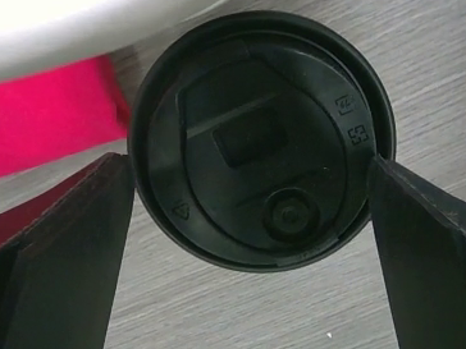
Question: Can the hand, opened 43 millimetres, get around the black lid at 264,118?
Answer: no

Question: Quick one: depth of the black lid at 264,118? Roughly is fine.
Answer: about 15 centimetres

